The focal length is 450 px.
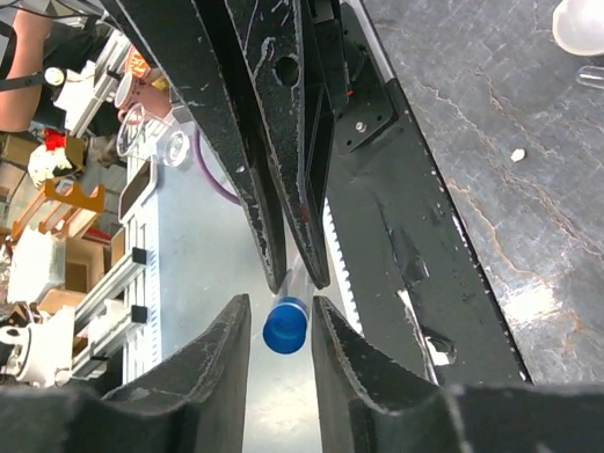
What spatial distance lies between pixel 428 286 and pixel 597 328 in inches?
4.72

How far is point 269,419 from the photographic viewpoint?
0.451 m

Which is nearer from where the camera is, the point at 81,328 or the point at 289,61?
the point at 289,61

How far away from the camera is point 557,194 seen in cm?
31.6

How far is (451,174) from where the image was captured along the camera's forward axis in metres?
0.382

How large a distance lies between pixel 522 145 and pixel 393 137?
0.403 ft

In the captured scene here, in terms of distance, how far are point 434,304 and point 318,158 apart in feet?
0.700

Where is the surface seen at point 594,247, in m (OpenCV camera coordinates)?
(0.185, 0.013, 0.291)

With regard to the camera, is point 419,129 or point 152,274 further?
point 152,274

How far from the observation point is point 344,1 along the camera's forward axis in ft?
1.793

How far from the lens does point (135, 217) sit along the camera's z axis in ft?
2.769

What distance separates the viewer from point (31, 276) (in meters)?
2.355

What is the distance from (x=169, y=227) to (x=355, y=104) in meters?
0.394

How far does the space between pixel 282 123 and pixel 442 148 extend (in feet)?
0.921

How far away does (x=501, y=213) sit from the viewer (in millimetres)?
342

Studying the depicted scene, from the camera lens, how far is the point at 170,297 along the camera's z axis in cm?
66.8

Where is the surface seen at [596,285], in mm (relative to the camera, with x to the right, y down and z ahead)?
(183, 37, 284)

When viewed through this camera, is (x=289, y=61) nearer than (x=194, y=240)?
Yes

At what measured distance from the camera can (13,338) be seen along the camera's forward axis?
0.915 meters

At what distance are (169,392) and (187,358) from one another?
1.9 cm

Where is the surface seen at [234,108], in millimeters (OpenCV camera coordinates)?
(-22, -38, 147)

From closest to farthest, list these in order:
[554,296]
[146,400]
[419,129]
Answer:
[146,400] < [554,296] < [419,129]

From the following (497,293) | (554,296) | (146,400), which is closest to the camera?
(146,400)
